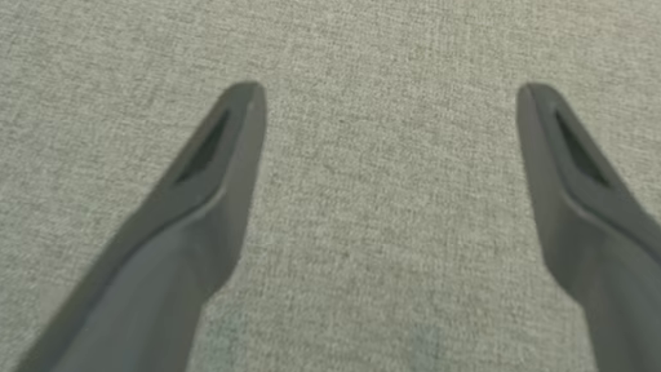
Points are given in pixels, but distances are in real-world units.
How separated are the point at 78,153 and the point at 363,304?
8.3cm

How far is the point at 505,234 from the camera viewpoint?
0.170m

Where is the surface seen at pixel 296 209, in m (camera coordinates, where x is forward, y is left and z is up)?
(0.168, 0.009, -0.006)

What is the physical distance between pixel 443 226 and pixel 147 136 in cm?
8.2

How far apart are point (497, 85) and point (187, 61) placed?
0.307ft

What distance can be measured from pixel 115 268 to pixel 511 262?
4.60 inches

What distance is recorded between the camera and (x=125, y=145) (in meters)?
0.171

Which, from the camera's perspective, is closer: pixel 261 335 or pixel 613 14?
pixel 261 335

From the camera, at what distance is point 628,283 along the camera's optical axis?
0.240 ft

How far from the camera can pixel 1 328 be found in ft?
0.503

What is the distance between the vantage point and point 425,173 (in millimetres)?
175

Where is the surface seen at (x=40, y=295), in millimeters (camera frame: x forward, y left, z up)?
(156, 67, -25)

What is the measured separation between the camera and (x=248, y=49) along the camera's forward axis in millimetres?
187

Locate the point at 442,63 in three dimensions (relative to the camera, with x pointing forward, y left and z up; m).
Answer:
(0.192, -0.035, 0.037)

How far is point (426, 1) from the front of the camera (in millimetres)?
204

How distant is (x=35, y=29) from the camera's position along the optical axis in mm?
184

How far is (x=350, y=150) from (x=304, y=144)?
0.013 meters

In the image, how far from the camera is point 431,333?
0.160m

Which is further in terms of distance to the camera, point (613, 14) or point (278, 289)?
point (613, 14)

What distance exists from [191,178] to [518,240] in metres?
0.109
